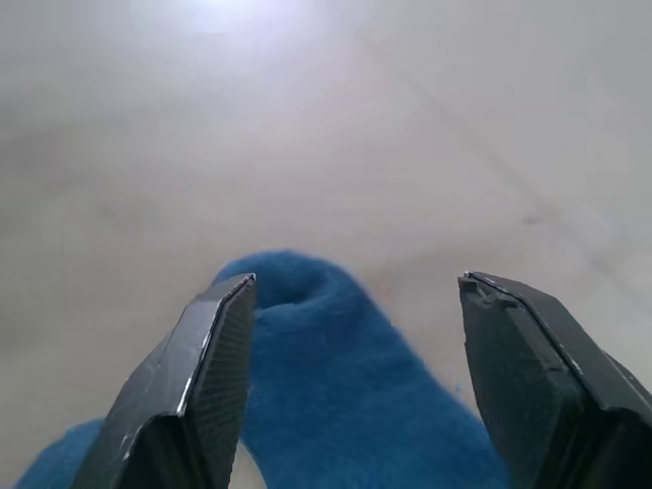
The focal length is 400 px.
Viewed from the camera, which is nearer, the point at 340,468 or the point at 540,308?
the point at 540,308

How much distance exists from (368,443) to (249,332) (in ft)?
0.239

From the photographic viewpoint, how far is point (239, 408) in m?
0.081

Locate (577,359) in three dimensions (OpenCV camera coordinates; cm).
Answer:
(4.1, 1.8, 6.3)

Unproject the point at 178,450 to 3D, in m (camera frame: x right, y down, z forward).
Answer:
(-0.022, 0.032, 0.061)

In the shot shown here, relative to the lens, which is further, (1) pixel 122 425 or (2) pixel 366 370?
(2) pixel 366 370

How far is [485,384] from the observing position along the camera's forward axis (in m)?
0.084

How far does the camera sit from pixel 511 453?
0.072 metres

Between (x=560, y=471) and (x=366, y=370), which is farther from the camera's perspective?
(x=366, y=370)

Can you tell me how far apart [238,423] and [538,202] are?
8.05 inches

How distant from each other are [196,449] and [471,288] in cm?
6.9

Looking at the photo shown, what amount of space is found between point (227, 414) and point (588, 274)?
0.634 ft

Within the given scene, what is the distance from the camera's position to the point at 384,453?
13.5 cm

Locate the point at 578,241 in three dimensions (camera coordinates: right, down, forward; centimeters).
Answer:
(13.4, -0.1, 20.6)

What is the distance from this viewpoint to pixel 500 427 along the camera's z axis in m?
0.076

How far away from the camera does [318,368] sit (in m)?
0.149

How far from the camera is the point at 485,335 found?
0.085 metres

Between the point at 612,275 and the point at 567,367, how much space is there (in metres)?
0.168

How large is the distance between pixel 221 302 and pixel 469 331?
0.191 ft

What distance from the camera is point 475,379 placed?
9.0 cm

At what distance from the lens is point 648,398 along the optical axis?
59 millimetres
